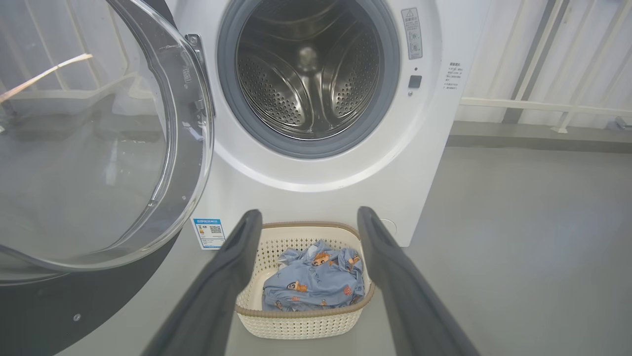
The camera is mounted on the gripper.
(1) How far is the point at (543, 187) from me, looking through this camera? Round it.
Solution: Roughly 0.97 meters
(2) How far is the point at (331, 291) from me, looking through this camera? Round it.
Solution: Roughly 0.48 meters
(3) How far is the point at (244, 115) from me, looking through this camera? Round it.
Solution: Roughly 0.47 meters
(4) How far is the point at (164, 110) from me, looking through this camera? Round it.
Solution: Roughly 0.32 meters
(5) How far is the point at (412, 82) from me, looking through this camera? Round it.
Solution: Roughly 0.45 meters
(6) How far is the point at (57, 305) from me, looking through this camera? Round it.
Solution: Roughly 0.21 meters
